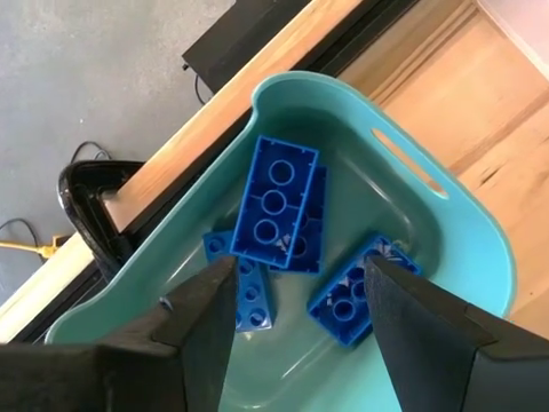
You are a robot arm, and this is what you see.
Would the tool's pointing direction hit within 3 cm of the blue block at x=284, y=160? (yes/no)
yes
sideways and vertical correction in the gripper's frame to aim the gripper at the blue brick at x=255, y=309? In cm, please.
2.2 cm to the left; 8.0 cm down
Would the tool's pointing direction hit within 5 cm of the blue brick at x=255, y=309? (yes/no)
no
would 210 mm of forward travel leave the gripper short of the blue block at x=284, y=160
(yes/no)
no
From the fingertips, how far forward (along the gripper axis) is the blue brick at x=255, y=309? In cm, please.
approximately 9.6 cm
